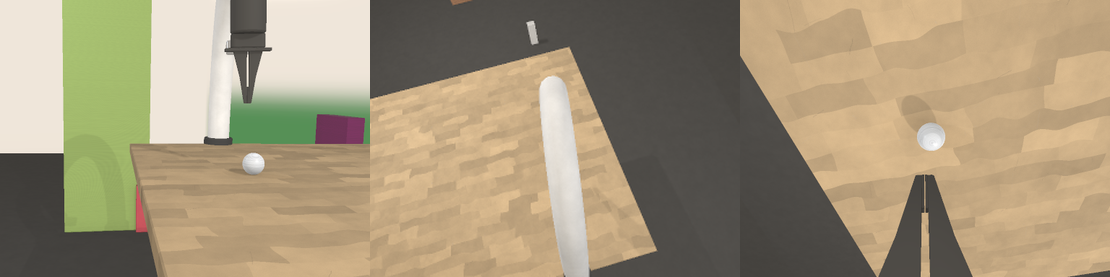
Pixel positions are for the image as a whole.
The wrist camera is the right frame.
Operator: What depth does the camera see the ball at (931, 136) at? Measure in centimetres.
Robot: The ball at (931, 136) sits about 22.3 cm away.
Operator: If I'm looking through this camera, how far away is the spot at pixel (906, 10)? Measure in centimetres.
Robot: Roughly 19.5 cm from the viewpoint.
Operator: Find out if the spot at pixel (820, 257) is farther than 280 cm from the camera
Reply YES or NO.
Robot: NO
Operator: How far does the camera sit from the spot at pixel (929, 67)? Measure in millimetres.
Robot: Roughly 223 mm.
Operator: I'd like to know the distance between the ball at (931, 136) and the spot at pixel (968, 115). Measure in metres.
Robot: Close to 0.077 m.
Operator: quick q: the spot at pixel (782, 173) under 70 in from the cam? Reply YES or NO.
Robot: YES
